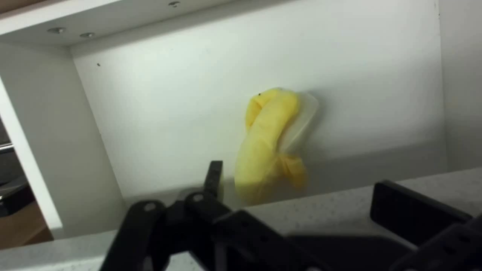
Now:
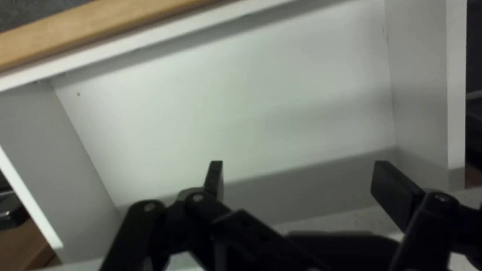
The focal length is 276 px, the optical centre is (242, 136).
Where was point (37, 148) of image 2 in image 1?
[47, 113]
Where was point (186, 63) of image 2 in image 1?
[219, 32]
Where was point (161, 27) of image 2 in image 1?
out of view
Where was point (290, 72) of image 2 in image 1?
[331, 45]
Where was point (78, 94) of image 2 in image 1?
[98, 64]
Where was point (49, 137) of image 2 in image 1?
[62, 106]
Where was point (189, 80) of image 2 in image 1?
[220, 52]
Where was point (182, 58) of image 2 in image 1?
[215, 26]
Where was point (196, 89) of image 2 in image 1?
[227, 61]
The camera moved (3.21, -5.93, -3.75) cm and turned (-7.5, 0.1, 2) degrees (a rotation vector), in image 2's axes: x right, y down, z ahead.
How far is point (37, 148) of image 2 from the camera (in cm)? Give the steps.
In image 1: (47, 113)
Lens distortion: small
Corrected for the turn = (47, 113) rotated by (7.5, -0.1, -2) degrees = (41, 83)
Shift in y = 83 - 148 = -65 px
Pixels from centre = 83 - 136 = -53 px
Depth = (focal length × move down - pixels from centre × move ahead) / shift = (276 × (-5.93) - (-53) × (-3.75)) / (-65) = (-1636.68 - 198.75) / (-65) = -1835.43 / (-65) = 28.2 cm
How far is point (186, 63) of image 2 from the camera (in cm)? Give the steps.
In image 1: (219, 32)
Lens distortion: small
Corrected for the turn = (219, 32) rotated by (7.5, -0.1, -2) degrees = (213, -11)
Shift in y = -11 - 63 = -74 px
Pixels from centre = -11 - 136 = -147 px
Depth = (focal length × move down - pixels from centre × move ahead) / shift = (276 × (-5.93) - (-147) × (-3.75)) / (-74) = (-1636.68 - 551.25) / (-74) = -2187.93 / (-74) = 29.6 cm
